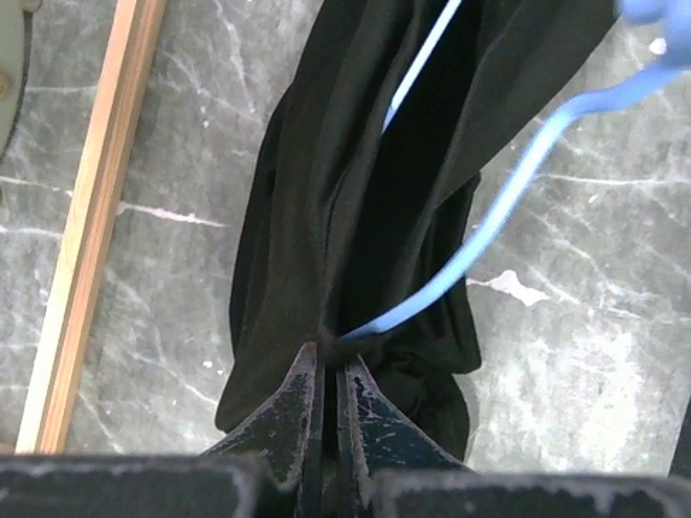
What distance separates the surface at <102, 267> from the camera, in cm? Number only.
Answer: 40.7
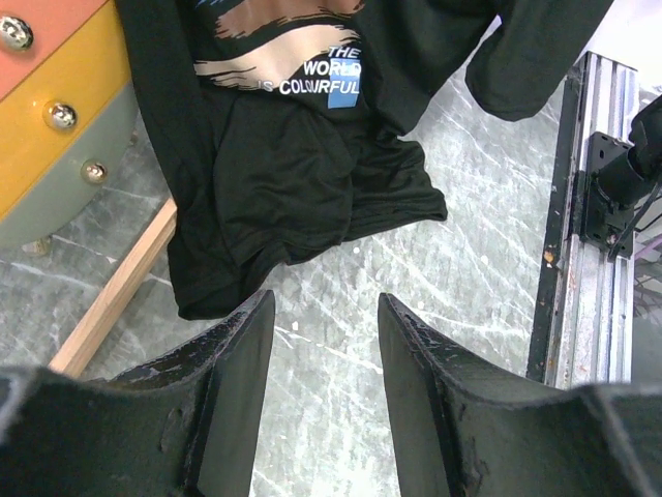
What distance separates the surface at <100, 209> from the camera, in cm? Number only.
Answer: 43.3
